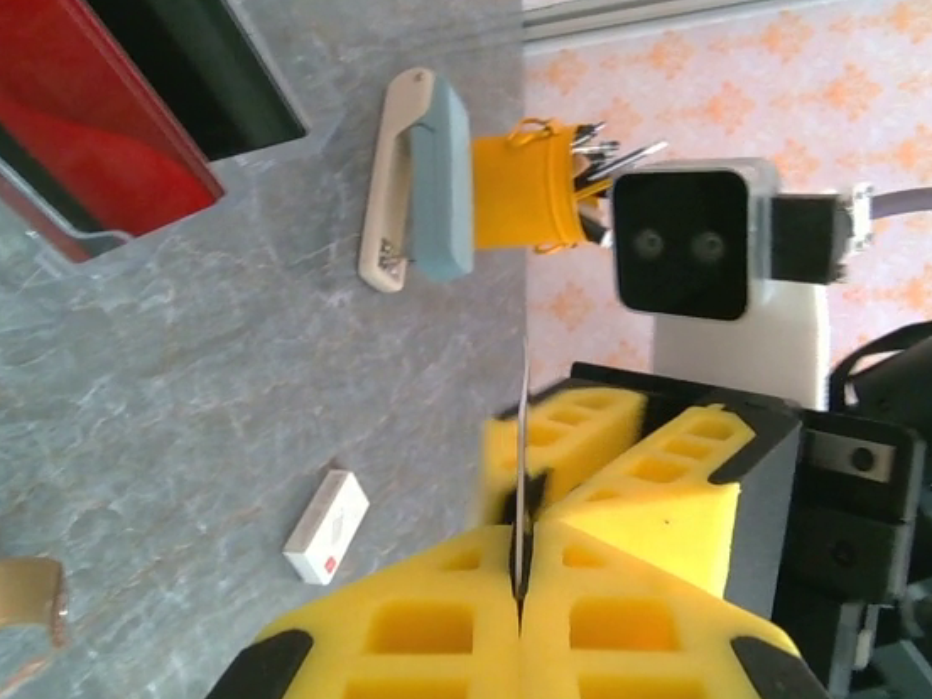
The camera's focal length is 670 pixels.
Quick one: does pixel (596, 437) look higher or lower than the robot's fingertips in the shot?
higher
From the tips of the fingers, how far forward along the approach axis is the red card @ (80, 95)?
4.7 in
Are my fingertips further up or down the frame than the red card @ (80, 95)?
down
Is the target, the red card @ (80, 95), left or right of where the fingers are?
left
